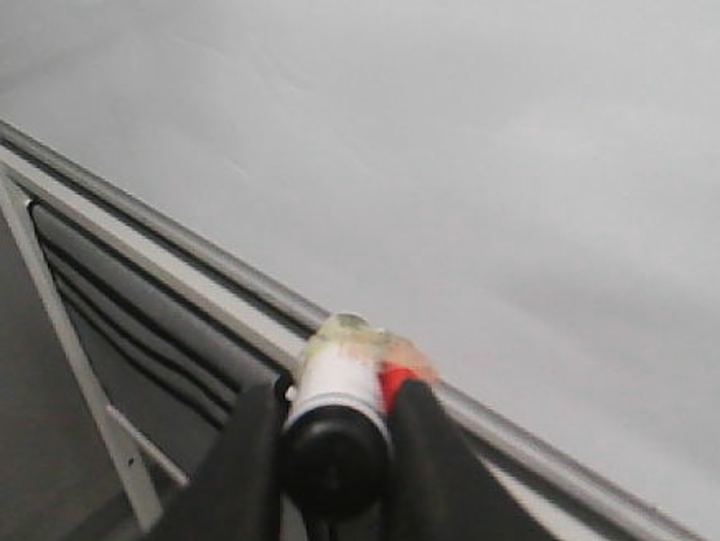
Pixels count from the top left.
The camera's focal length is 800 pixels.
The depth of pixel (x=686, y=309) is 27.2 centimeters.
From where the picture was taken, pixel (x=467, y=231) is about 32.9 centimeters away.
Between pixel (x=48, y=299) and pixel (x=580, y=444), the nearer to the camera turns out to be pixel (x=580, y=444).
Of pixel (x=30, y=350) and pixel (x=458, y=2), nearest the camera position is pixel (x=458, y=2).
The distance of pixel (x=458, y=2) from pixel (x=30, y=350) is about 92.6 centimeters.
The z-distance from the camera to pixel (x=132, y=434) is 98.7 centimeters.
